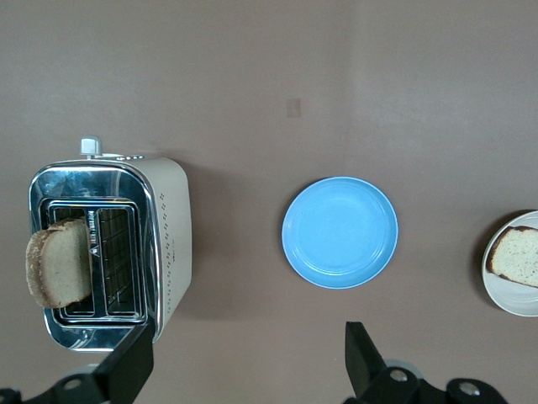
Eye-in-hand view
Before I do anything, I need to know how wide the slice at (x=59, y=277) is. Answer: Around 0.073 m, I'd say.
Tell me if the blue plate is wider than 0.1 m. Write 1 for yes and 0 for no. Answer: 1
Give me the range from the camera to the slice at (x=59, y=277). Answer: 0.375 m, roughly.
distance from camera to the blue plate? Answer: Approximately 0.571 m.
